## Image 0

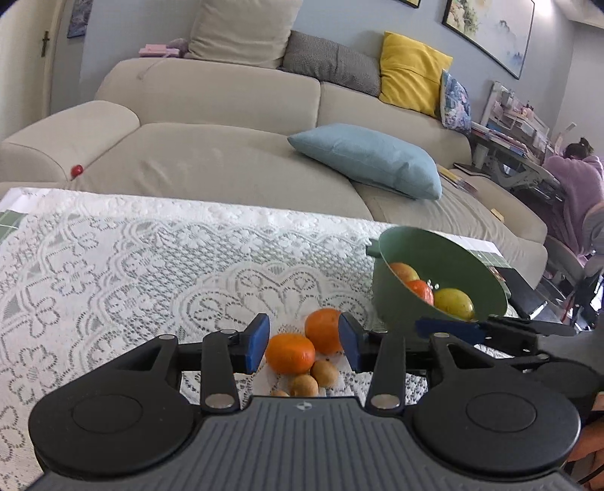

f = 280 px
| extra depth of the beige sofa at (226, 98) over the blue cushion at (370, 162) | 27.6 centimetres |
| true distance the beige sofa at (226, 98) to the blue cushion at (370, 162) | 68.7 centimetres |
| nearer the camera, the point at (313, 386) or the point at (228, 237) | the point at (313, 386) |
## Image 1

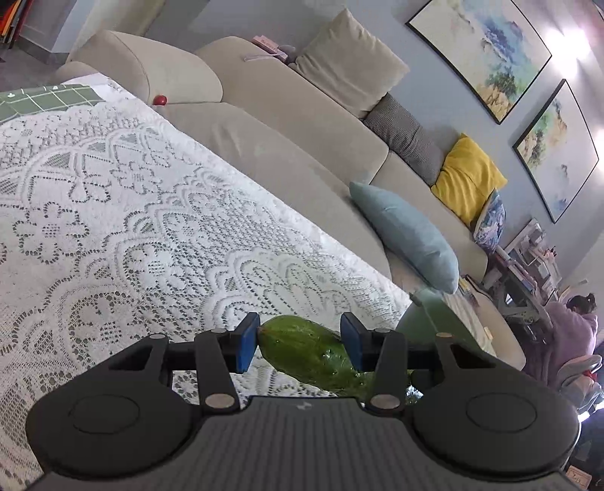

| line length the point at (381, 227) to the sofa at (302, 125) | 60.9 centimetres |
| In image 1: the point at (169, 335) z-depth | 17.4 centimetres |
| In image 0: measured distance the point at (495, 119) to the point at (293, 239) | 189.4 centimetres |
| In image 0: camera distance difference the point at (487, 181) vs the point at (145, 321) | 99.8 centimetres |
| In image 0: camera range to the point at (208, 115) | 100.4 centimetres |
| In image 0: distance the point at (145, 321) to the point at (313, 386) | 17.8 centimetres |
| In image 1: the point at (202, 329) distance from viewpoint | 19.9 centimetres |
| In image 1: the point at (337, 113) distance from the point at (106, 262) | 120.2 centimetres |
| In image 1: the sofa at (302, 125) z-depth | 112.2 centimetres |
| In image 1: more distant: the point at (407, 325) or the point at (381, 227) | the point at (381, 227) |
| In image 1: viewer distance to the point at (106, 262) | 17.5 centimetres |
